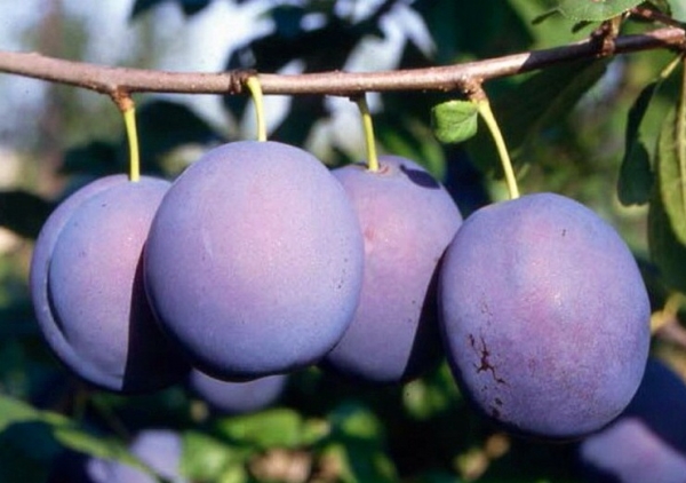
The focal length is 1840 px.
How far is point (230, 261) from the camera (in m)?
0.346
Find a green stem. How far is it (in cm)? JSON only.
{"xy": [499, 145], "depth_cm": 38.7}
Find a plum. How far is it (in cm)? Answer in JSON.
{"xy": [544, 317], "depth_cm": 35.2}
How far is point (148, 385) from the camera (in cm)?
38.0
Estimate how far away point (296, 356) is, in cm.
35.2
